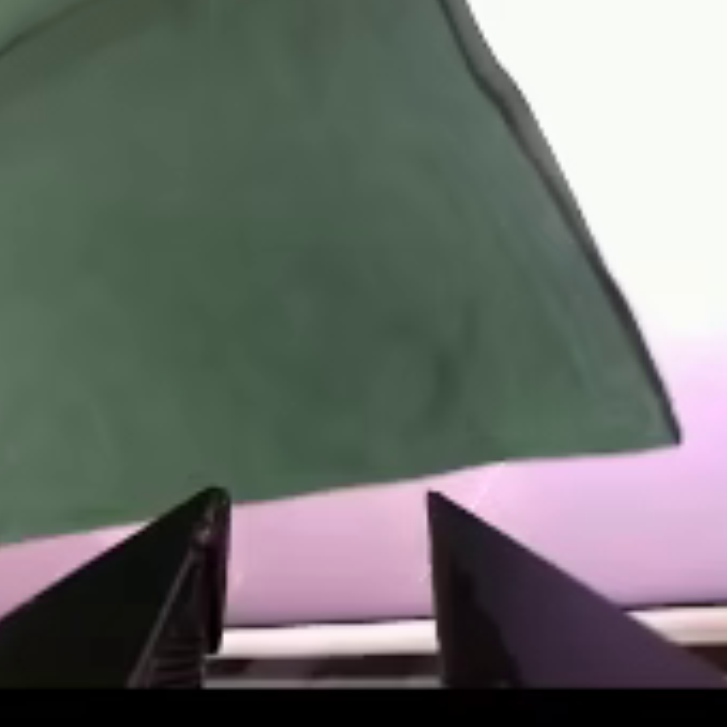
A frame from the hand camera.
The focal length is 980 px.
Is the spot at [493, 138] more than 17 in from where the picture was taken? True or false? false
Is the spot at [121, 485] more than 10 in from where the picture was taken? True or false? true
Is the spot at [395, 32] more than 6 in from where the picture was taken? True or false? true
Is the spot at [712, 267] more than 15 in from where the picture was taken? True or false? false
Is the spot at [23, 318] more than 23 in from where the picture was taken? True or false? false
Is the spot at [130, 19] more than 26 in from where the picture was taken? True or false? false
